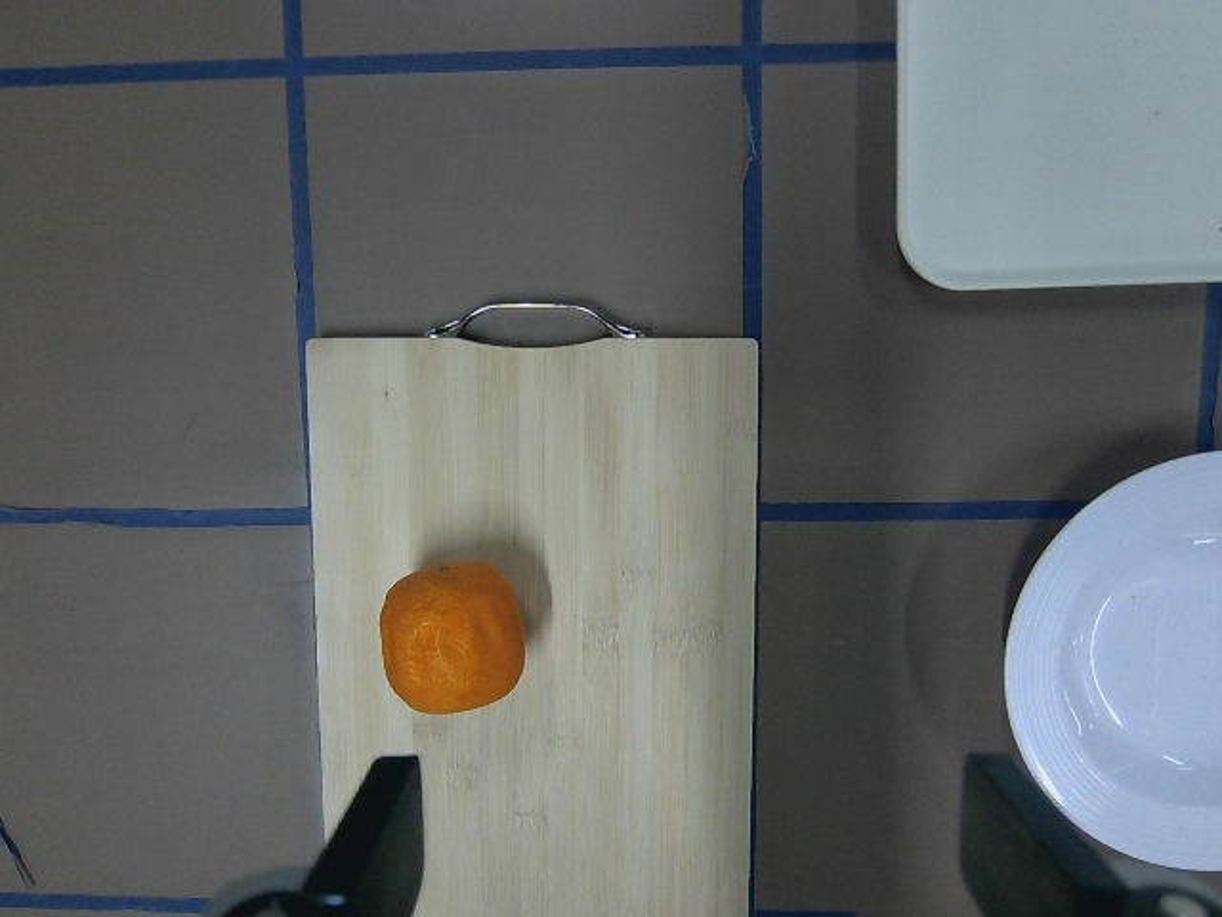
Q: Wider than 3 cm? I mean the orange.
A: Yes
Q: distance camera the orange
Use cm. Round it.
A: 42 cm
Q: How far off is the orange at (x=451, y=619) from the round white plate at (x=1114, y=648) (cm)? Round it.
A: 35 cm
